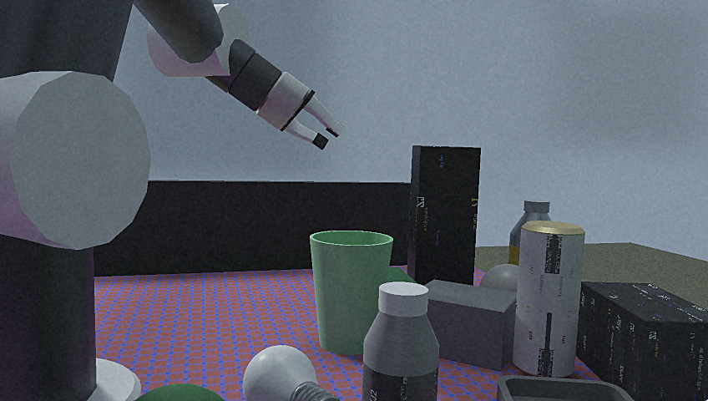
the depth at the surface at (426, 276)?
[A] 2622 millimetres
[B] 653 millimetres
[C] 1309 millimetres
[D] 5252 millimetres
[B] 653 millimetres
I'd like the distance from the camera to the can near (548, 298).
[A] 449 millimetres
[B] 107 millimetres
[C] 220 millimetres
[D] 52 millimetres
[A] 449 millimetres
Find the depth of the surface at (77, 201).
[A] 293 millimetres
[B] 78 millimetres
[C] 151 millimetres
[D] 40 millimetres
[A] 293 millimetres
Tell me how far into the scene the cup near (348, 285) sits, measured from the camera.
[A] 250 millimetres
[B] 486 millimetres
[B] 486 millimetres
What distance is the box near (472, 322) from the camera at?
[A] 102 millimetres
[B] 222 millimetres
[C] 482 millimetres
[C] 482 millimetres
Say whether the surface at (589, 359) is located less than 300 millimetres from the camera that shot this.
[A] Yes
[B] No
[B] No
What depth would a depth sensor at the camera report for the surface at (439, 327)?
[A] 498 millimetres
[B] 978 millimetres
[C] 1922 millimetres
[A] 498 millimetres
